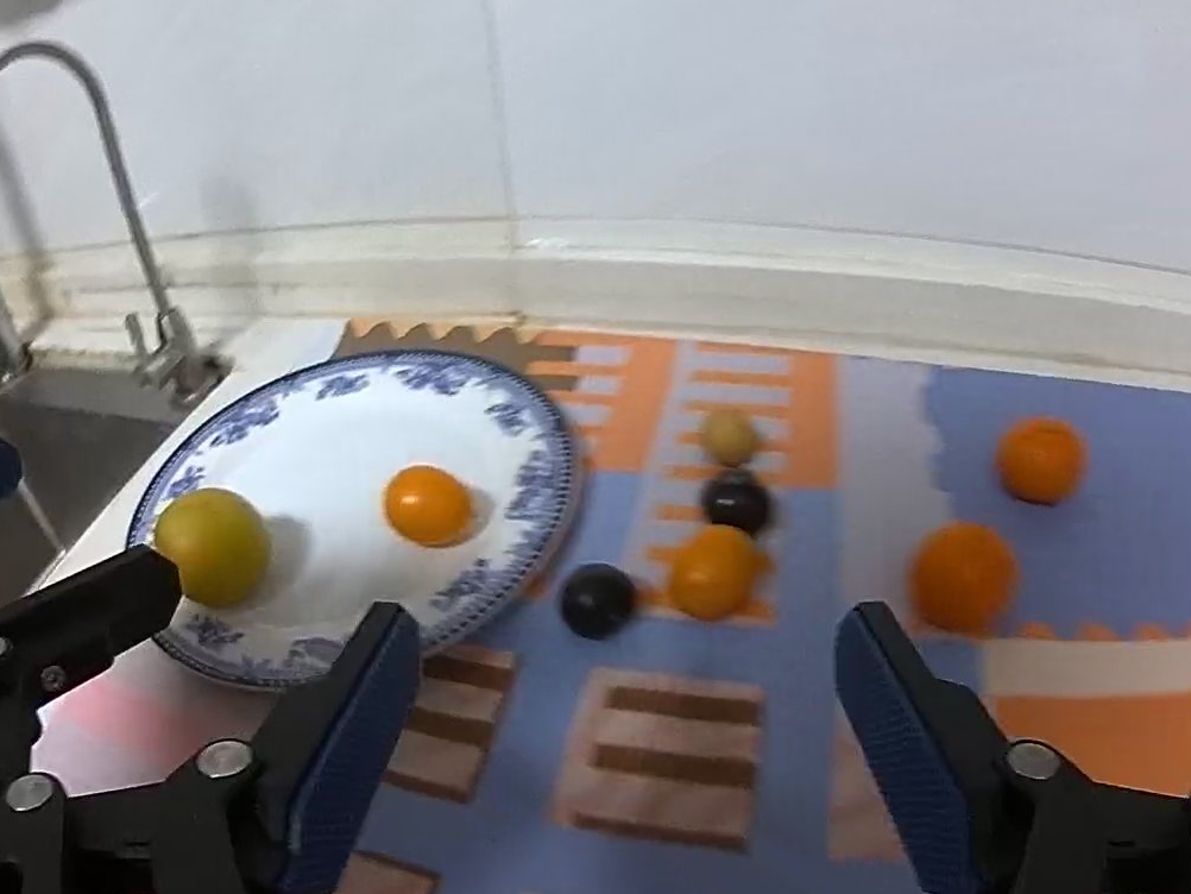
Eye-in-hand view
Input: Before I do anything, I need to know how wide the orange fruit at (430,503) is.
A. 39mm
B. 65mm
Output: A
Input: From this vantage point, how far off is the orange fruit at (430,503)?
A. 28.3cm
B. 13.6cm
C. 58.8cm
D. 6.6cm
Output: A
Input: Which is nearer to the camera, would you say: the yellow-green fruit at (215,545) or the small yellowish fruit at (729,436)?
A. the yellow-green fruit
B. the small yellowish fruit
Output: A
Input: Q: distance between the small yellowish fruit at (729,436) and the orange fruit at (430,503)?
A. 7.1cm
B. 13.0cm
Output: B
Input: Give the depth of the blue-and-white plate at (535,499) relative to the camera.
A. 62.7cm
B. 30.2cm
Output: B
